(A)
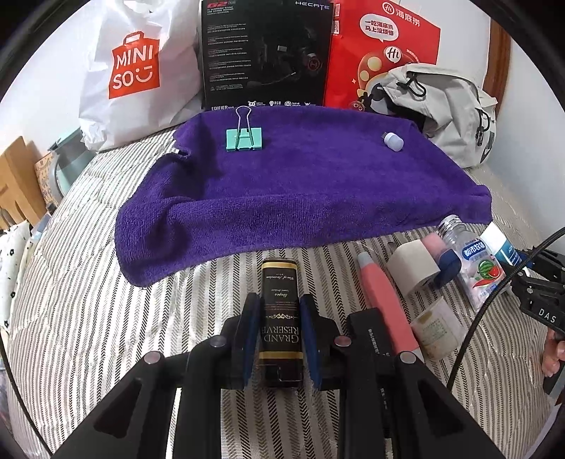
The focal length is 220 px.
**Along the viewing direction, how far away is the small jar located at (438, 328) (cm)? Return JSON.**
{"value_cm": 9.1}

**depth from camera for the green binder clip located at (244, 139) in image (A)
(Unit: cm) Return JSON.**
{"value_cm": 22.5}

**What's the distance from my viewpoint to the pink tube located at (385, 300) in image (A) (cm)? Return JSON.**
{"value_cm": 11.7}

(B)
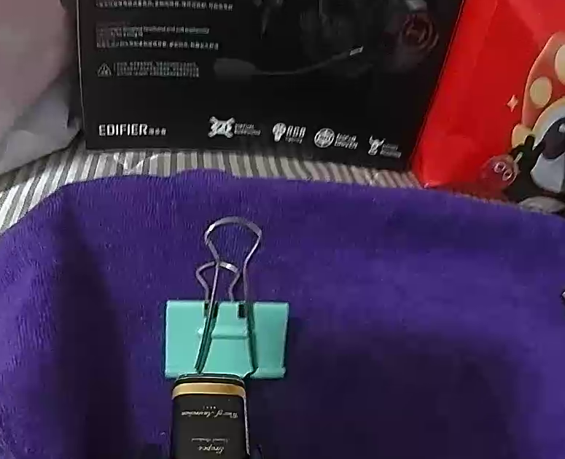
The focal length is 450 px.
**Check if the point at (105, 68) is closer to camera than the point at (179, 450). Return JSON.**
{"value": false}

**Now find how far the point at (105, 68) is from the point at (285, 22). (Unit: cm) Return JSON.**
{"value_cm": 9.9}

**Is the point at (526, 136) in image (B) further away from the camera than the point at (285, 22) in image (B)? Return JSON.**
{"value": true}

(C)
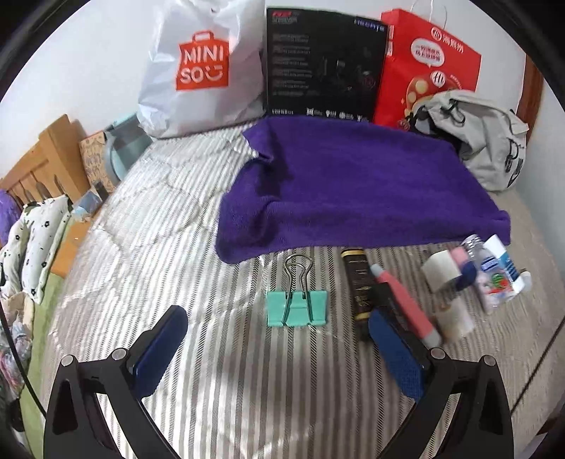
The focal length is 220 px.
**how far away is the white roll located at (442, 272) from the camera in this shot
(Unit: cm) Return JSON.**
{"value_cm": 14.4}

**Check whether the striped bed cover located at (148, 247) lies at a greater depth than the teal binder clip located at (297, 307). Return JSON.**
{"value": true}

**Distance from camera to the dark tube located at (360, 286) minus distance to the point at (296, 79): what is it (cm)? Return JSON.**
{"value_cm": -14.5}

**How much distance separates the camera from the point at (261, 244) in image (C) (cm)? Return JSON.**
{"value_cm": 17.8}

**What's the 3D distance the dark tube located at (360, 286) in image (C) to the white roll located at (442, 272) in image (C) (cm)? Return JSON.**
{"value_cm": 7.6}

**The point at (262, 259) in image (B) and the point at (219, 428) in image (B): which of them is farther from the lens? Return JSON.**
{"value": "point at (262, 259) in image (B)"}

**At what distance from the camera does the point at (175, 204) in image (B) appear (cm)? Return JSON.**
{"value_cm": 17.5}

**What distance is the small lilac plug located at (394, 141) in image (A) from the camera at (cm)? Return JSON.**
{"value_cm": 24.8}

